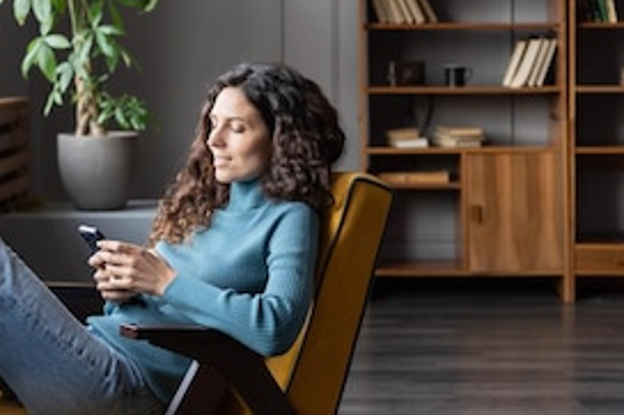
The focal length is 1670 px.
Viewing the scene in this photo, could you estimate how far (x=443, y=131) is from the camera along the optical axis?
7.67 metres

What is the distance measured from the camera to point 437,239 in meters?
7.93

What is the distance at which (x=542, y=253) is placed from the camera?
751cm

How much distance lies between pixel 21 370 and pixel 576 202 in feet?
17.3

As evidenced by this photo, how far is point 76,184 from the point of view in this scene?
224 inches

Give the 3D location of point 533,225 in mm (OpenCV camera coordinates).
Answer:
(987, 82, 7530)

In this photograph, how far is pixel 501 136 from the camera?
311 inches

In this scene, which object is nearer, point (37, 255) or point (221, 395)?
point (221, 395)

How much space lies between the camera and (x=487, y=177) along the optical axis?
7534 millimetres

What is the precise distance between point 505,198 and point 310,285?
4546 mm

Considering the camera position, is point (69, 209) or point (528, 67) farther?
point (528, 67)

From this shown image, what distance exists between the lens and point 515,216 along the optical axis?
24.7 feet

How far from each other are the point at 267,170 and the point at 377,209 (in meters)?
0.22

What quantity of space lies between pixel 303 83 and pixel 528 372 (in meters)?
2.65

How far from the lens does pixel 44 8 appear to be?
5371mm

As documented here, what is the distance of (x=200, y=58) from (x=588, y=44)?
1.82 meters

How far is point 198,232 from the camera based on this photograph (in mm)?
3282

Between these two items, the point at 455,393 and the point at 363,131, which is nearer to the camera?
the point at 455,393

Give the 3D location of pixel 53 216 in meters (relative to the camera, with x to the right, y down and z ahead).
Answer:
(-0.84, 0.03, 5.38)

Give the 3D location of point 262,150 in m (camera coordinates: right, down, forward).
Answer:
(-0.10, -0.11, 3.22)

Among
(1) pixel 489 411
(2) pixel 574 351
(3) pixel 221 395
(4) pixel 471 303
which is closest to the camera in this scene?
(3) pixel 221 395

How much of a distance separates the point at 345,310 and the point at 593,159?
4936 mm

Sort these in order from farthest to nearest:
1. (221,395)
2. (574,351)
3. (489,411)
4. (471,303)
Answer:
(471,303) → (574,351) → (489,411) → (221,395)
